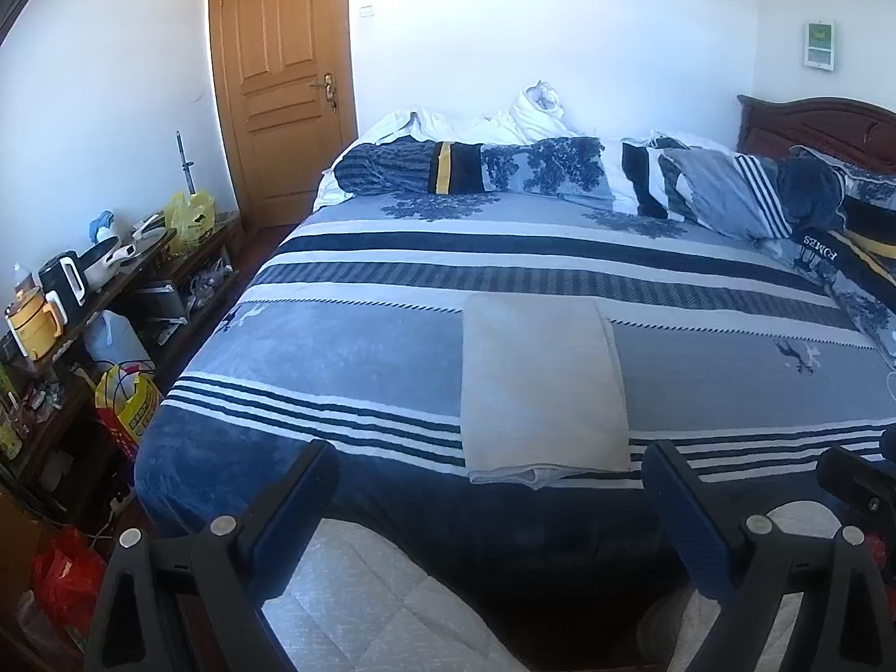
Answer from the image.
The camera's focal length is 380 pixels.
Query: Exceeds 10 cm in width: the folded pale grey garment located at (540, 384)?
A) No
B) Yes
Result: B)
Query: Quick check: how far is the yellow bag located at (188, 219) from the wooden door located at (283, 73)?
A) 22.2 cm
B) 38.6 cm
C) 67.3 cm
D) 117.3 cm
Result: D)
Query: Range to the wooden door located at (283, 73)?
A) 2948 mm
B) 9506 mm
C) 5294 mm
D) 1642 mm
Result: D)
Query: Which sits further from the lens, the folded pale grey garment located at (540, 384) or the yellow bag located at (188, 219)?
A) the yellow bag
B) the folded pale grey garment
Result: A)
